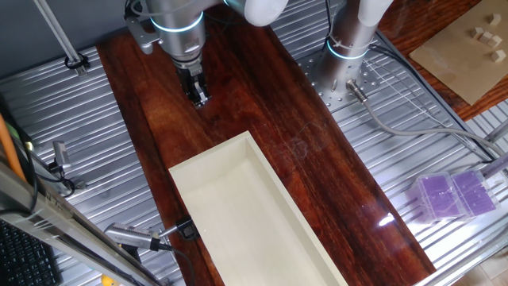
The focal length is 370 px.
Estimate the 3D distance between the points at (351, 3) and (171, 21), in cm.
49.5
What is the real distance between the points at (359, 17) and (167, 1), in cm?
53.2
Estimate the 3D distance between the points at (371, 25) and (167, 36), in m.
0.562
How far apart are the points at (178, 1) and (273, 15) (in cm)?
16.8
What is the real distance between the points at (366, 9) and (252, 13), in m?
0.407
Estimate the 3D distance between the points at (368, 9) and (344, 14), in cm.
8.3
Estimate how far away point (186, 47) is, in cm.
72.7
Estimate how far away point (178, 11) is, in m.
0.646
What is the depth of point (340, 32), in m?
1.019
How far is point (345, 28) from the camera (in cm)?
99.8
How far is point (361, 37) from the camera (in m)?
1.006
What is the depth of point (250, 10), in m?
0.624
